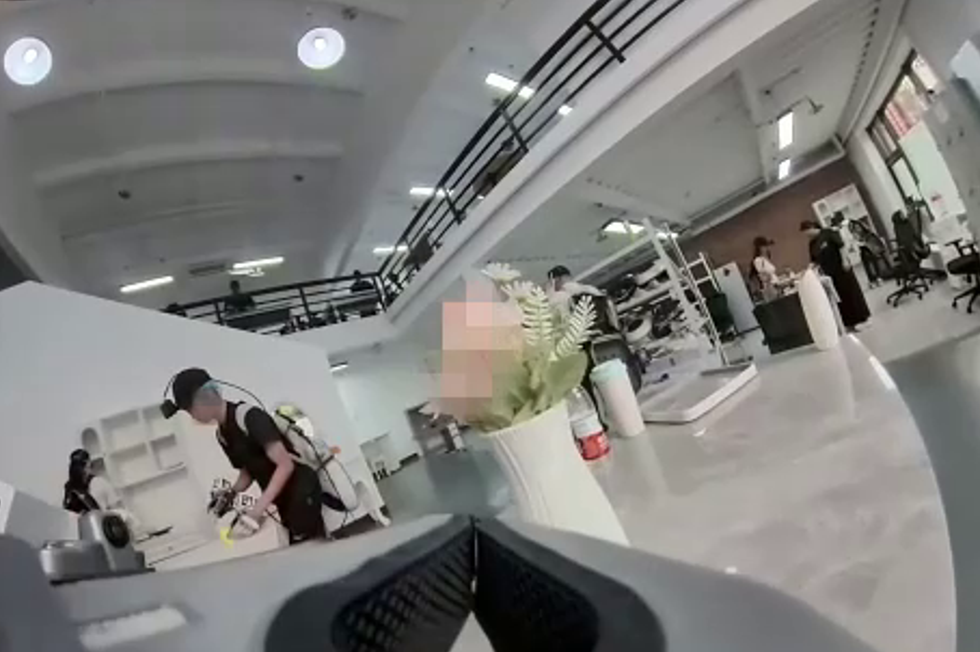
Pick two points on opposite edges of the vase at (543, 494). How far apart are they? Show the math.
Real size ≈ 6.5 cm
Edges: (518, 507), (591, 472)
Apparent size = √((591 − 518)² + (507 − 472)²) = 81 px
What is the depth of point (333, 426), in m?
3.638
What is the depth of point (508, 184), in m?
3.195
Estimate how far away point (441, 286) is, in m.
4.628
